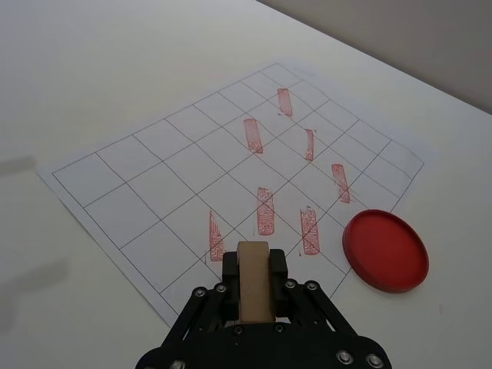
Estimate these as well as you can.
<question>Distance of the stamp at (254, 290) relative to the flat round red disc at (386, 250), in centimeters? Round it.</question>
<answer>~13 centimeters</answer>
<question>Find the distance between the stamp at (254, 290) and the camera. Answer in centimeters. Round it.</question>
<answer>Depth: 15 centimeters.</answer>
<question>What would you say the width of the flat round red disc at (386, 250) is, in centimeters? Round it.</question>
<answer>Something like 7 centimeters.</answer>
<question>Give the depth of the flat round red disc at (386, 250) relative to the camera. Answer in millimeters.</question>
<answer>229 millimeters from the camera.</answer>
